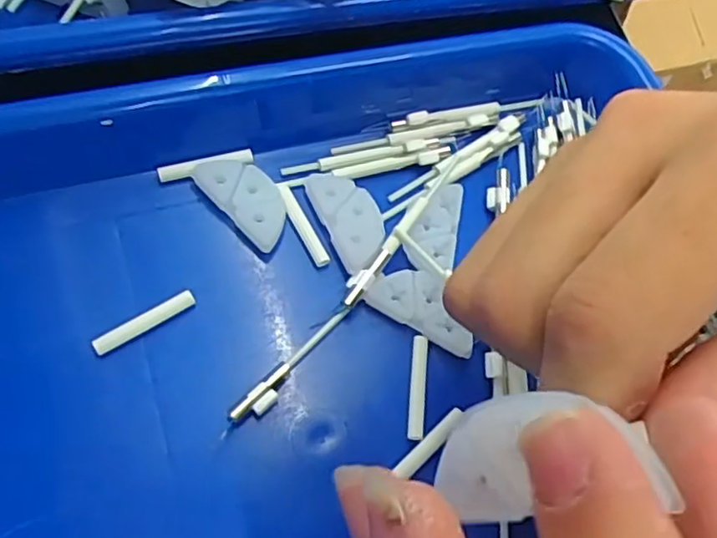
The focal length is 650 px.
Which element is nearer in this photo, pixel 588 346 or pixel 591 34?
pixel 588 346

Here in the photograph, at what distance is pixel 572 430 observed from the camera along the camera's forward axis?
0.084 metres

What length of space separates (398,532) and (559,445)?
0.079 ft

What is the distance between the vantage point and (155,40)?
226mm

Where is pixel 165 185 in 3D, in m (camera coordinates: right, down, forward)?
(-0.068, -0.030, 0.230)

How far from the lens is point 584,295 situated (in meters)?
0.110

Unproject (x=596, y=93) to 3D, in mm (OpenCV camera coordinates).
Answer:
(98, -73, 269)

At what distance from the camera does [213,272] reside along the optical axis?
218 millimetres

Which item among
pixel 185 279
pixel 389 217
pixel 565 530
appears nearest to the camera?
pixel 565 530

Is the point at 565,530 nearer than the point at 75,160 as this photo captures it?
Yes

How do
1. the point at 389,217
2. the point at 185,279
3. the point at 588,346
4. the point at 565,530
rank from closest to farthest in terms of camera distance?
the point at 565,530, the point at 588,346, the point at 185,279, the point at 389,217

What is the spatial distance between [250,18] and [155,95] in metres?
0.046

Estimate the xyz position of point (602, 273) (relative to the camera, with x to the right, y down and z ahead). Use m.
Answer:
(0.041, 0.001, 0.110)

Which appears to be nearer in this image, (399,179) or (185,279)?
(185,279)

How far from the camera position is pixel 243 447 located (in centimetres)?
19.6

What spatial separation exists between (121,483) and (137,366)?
0.113 feet

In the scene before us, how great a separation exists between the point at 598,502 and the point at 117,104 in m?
0.190

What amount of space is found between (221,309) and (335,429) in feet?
0.177

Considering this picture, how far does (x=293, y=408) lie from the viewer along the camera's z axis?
0.665 feet

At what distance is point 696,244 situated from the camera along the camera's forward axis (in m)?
0.109

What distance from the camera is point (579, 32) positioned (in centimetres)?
26.0

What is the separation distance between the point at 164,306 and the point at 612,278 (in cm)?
14.6

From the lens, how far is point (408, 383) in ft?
0.696
